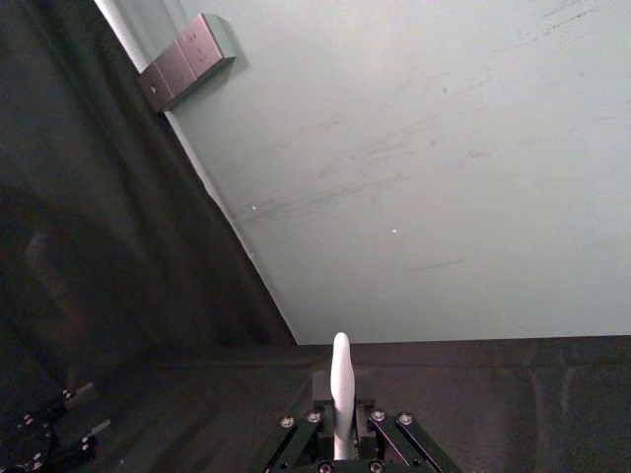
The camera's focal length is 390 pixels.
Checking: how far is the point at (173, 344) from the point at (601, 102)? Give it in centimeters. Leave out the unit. 97.6
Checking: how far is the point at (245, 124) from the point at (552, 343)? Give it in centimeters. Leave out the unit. 70.5
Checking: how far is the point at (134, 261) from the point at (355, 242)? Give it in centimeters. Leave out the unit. 52.2
